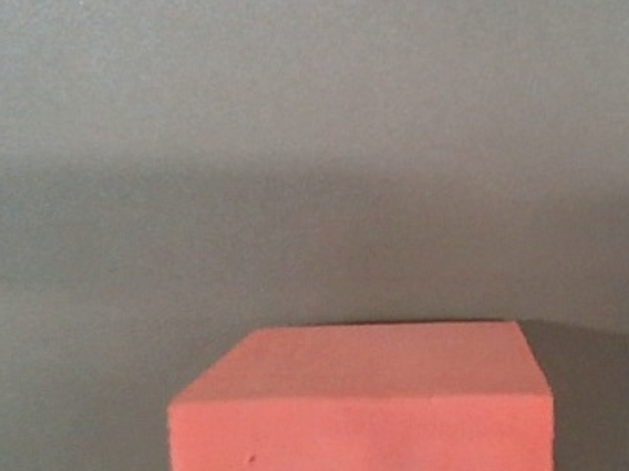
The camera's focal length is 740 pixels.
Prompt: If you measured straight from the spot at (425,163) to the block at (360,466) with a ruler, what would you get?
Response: about 0.075 m

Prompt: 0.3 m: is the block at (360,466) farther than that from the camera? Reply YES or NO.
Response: NO

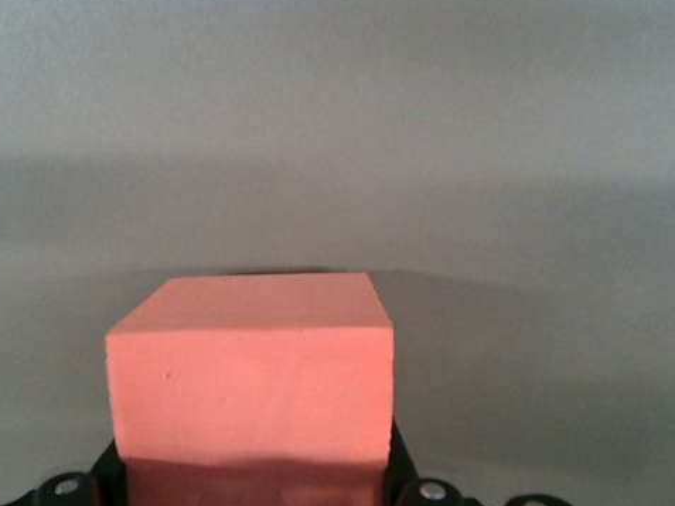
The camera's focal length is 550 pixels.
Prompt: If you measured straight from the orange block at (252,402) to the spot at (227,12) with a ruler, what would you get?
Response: about 0.116 m

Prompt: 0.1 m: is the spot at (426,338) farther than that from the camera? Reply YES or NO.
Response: YES

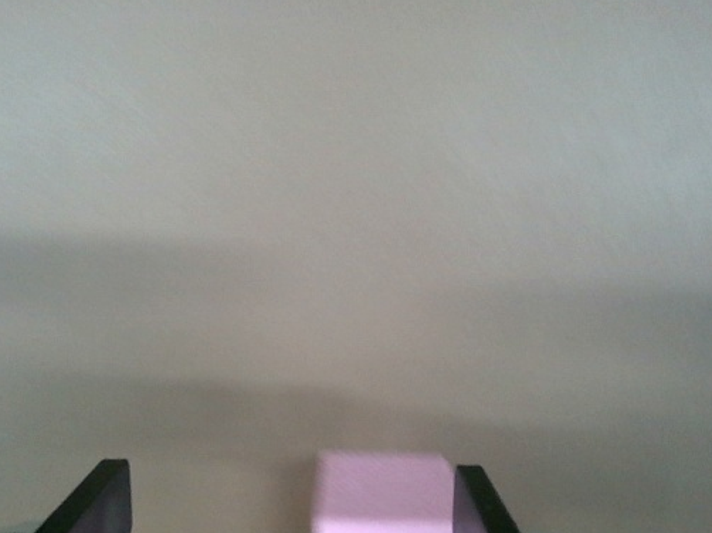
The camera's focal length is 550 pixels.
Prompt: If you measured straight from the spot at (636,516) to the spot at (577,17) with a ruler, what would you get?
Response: about 0.233 m

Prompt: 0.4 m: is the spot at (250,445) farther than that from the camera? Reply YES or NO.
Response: NO

